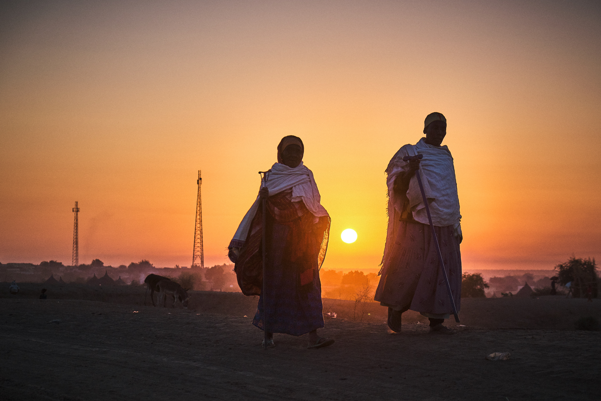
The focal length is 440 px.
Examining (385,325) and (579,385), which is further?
(385,325)

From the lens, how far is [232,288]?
79.1 m

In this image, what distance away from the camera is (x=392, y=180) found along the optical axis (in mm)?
6105

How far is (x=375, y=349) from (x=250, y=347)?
60.7 inches

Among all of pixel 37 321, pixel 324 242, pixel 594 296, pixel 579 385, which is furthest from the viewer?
pixel 594 296

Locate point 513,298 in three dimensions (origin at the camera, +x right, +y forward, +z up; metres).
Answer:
(12.54, 25.97, -5.78)

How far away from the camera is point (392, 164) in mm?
6129

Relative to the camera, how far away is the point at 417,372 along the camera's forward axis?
13.6 feet

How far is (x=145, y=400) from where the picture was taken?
3.46 metres

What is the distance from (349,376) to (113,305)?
396 inches

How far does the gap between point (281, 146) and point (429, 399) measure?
11.7 ft

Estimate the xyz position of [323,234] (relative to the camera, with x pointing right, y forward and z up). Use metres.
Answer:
(0.31, 6.02, -0.46)

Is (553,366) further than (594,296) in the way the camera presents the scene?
No

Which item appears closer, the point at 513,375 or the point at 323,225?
the point at 513,375

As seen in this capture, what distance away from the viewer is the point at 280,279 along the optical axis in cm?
554

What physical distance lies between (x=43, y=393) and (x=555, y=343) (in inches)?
193

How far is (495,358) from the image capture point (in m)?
4.27

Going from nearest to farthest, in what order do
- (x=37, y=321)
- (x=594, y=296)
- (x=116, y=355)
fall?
(x=116, y=355), (x=37, y=321), (x=594, y=296)

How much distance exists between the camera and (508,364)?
4141 mm

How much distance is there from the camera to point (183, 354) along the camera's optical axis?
5137 mm

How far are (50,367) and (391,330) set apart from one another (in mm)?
3978

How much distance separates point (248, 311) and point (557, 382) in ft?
68.0

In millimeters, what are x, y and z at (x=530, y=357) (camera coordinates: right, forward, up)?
(2235, 4305, -1523)
